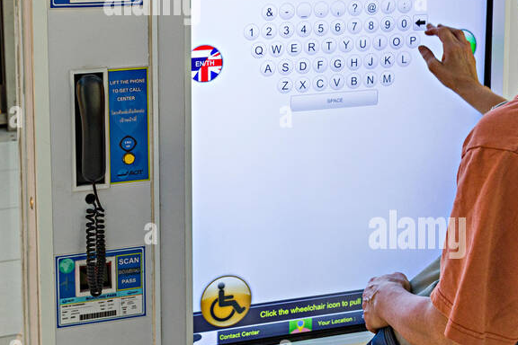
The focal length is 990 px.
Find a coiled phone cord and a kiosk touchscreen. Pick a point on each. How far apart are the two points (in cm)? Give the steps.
Coiled phone cord: at (94, 244), depth ~ 158.3 cm
Kiosk touchscreen: at (327, 22), depth ~ 168.4 cm
Difference across the image ~ 52.7 cm
Depth difference = 168.4 - 158.3 = 10.1 cm
Straight-line distance = sqrt(difference across the image**2 + depth difference**2) = sqrt(52.7**2 + 10.1**2) = 53.7 cm
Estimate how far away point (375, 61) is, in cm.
171.4
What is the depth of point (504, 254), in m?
1.162
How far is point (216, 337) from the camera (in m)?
1.696
